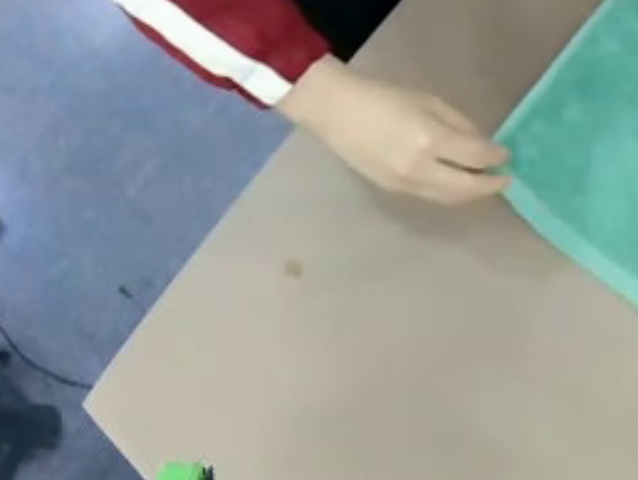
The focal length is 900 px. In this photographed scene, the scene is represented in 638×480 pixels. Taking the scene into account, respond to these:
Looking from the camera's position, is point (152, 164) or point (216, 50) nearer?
point (216, 50)

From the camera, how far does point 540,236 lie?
0.78 metres

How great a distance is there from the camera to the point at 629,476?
69.4cm

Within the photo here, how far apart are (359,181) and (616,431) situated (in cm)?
34.1

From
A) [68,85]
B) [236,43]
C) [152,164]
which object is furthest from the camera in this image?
[68,85]

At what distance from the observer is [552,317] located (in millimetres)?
758

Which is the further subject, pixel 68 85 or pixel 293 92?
pixel 68 85

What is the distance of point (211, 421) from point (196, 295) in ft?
0.42

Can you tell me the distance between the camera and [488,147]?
2.294 ft

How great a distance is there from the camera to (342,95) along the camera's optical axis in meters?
0.70

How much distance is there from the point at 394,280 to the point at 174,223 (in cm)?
128.1

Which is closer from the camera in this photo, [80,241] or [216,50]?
[216,50]

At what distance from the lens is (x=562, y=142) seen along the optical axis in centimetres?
76.7

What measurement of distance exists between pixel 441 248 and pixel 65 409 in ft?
4.83

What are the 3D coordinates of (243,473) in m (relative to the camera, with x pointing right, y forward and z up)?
(-0.076, 0.836, -0.221)

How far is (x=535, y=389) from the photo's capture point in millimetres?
747

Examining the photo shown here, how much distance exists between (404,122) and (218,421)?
35.8 cm

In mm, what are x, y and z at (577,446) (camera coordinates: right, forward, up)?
(214, 720, -175)

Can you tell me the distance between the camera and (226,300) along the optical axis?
35.19 inches

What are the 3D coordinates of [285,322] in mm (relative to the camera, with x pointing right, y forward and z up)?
(-33, 860, -79)

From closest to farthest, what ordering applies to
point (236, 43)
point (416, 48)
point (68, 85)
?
point (236, 43) → point (416, 48) → point (68, 85)

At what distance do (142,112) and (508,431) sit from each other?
1.62 m

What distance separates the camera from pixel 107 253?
2.10 meters
